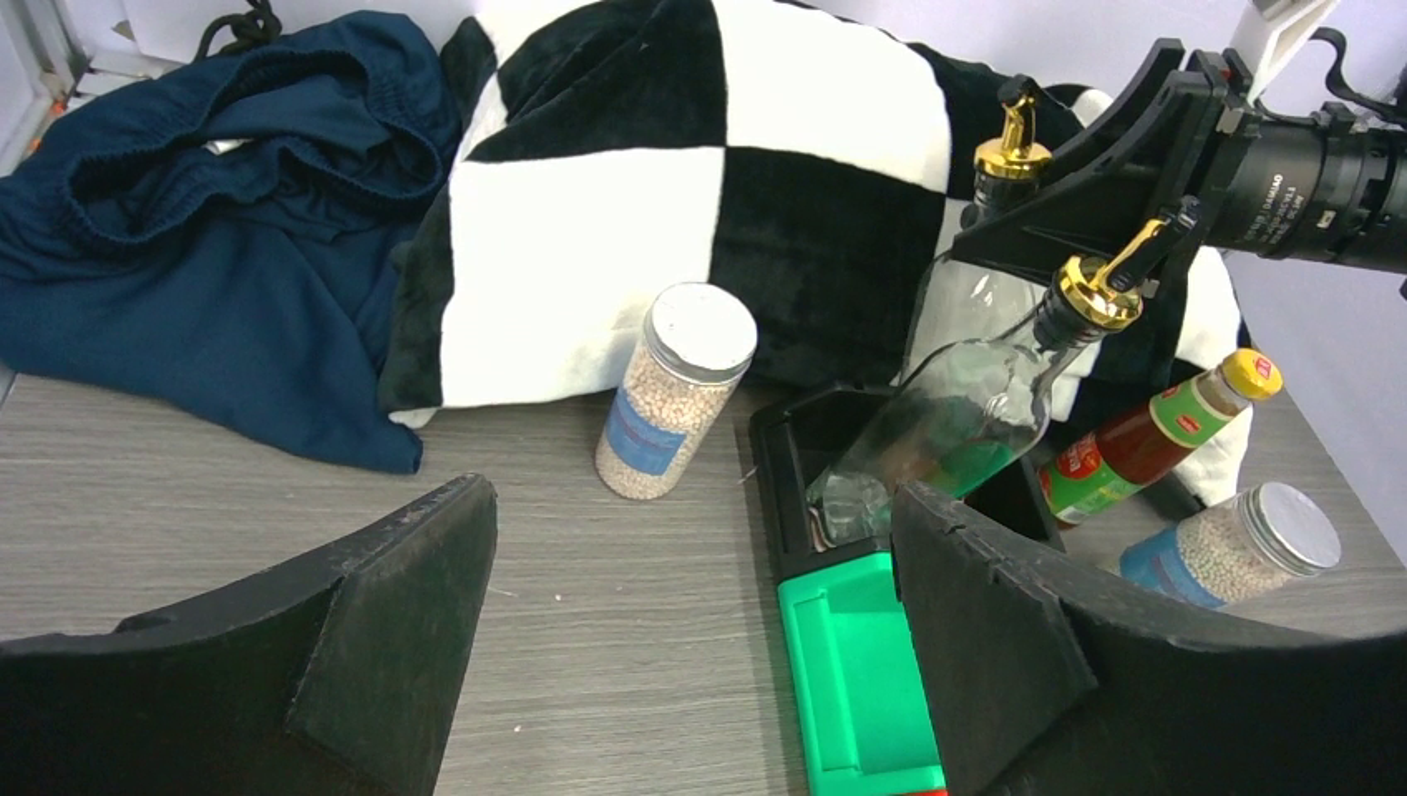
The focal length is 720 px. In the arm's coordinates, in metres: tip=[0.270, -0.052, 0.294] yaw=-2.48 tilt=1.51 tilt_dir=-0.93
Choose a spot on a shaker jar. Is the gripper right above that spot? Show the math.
Shaker jar: at (696, 347)
Going straight down, the gripper lands at: (526, 748)
Offset right in the picture ~ 0.042 m
Offset up in the picture ~ 0.157 m
Picture right, in the arm's axes = (cos(yaw), sin(yaw)) = (cos(-2.48), sin(-2.48)) = (-0.789, -0.614)
Picture up, in the arm's axes = (-sin(yaw), cos(yaw)) = (0.614, -0.789)
Move = offset right * picture right + offset up * picture up = 0.042 * (-0.789, -0.614) + 0.157 * (0.614, -0.789) = (0.063, -0.150) m
Goal = tip + move = (0.270, -0.052) + (0.063, -0.150) = (0.333, -0.202) m
Length of the move = sqrt(0.063**2 + (-0.150)**2) = 0.163 m
Lined up (within 0.02 m)? 0.163 >= 0.02, so no
